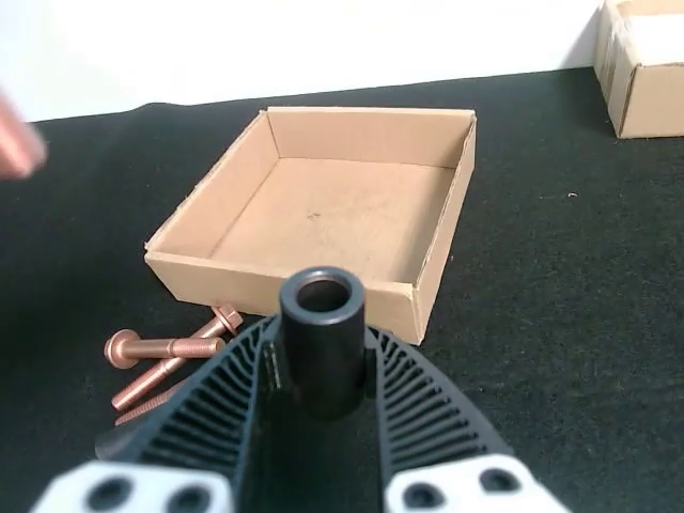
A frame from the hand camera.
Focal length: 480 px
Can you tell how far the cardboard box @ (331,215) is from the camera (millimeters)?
About 325 millimeters.

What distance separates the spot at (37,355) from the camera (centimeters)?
About 28.2 centimeters.

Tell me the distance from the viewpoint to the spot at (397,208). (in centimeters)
About 31.7 centimeters.

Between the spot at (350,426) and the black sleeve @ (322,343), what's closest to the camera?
The black sleeve @ (322,343).

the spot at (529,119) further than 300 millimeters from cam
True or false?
True.

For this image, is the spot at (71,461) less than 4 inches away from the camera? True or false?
False.

